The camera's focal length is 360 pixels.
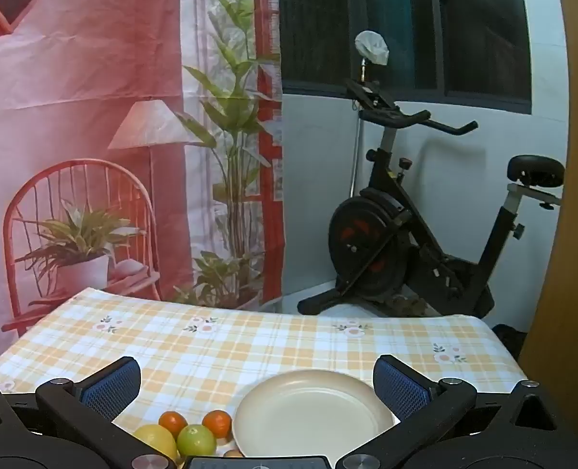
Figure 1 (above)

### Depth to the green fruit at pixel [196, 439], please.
The depth is 33.0 cm.

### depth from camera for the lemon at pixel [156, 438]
It's about 31.6 cm away.

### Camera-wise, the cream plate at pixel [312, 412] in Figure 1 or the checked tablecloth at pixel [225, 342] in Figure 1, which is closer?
Going with the cream plate.

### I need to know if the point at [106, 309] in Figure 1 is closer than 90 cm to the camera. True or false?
True.

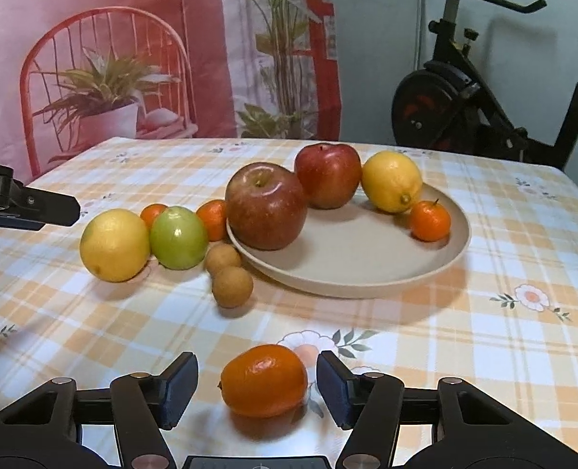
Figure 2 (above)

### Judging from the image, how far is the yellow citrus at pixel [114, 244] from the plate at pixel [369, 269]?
Close to 18.6 cm.

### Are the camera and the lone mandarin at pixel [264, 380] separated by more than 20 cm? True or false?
False.

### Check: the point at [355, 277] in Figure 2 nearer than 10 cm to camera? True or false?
False.

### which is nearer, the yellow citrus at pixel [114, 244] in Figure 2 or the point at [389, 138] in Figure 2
The yellow citrus at pixel [114, 244] in Figure 2 is nearer the lens.

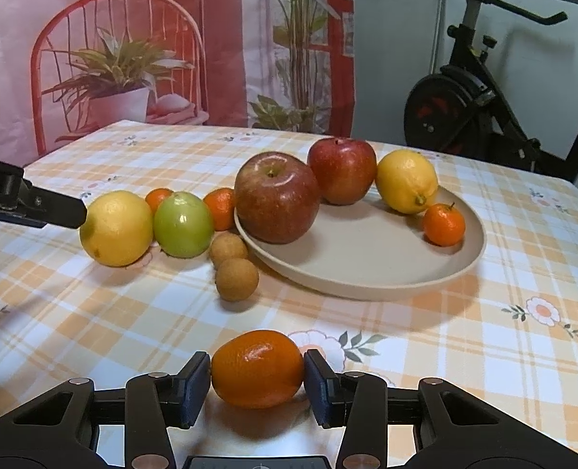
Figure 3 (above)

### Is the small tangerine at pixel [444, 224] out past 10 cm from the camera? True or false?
True.

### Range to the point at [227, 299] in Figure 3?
I'd estimate 21.7 cm.

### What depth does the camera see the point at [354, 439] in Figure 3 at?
Maybe 6.3 cm.

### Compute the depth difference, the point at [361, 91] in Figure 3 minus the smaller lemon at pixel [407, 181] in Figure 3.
120.5 cm, approximately.

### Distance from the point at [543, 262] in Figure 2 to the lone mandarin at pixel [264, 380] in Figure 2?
Around 26.8 cm.

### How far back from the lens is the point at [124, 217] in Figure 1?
About 83.6 cm.

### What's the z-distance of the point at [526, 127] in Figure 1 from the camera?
I'd say 111.5 cm.

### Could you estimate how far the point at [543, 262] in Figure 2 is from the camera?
25.6 cm or so.

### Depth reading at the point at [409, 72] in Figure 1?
Around 171.0 cm.

